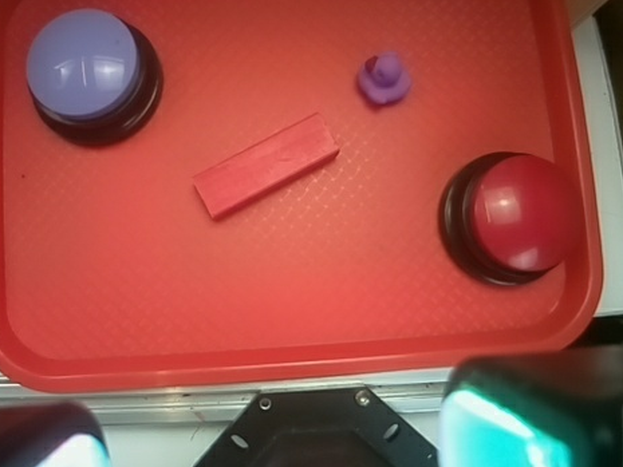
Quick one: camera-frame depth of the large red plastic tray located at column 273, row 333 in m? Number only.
0.28

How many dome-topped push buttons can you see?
There are two dome-topped push buttons.

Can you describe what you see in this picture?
A red tray holds a blue dome-topped button, a red dome-topped button, a red rectangular block and a small purple object, with parts of a gripper visible along the bottom edge.

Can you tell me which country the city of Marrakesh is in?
Morocco

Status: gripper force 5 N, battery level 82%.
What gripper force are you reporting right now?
My gripper force is 5 N.

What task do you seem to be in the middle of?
I seem to be positioned over a tray of small objects, perhaps to pick up or press one of them.

